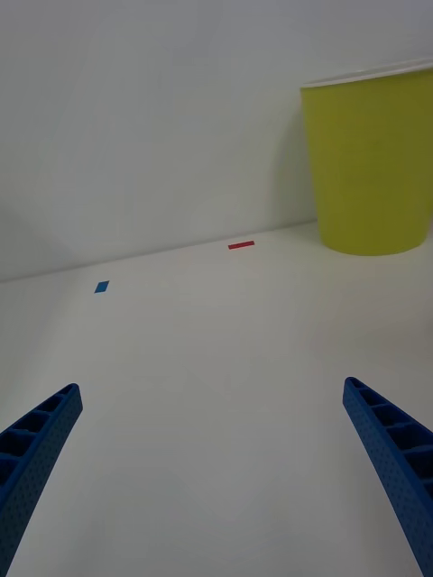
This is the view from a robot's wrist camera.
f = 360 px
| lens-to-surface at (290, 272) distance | 506 mm |
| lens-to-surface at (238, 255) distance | 590 mm |
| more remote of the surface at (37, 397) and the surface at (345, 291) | the surface at (345, 291) |
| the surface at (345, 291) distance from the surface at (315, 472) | 249 mm |
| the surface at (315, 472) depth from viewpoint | 245 mm |
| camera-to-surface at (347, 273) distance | 478 mm |
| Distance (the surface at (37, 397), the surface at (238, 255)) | 358 mm |
